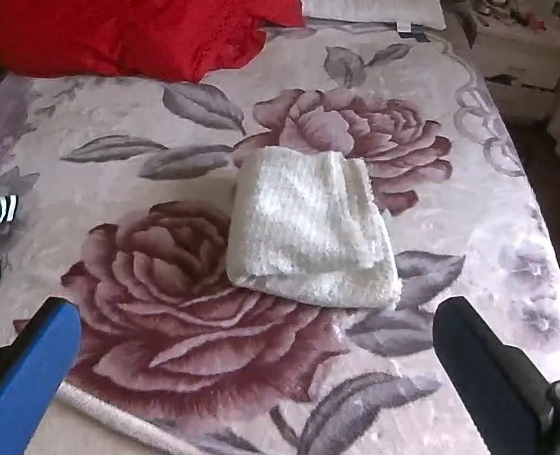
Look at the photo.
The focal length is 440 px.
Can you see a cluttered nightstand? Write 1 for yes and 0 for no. 1
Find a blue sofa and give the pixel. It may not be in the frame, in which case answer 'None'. None
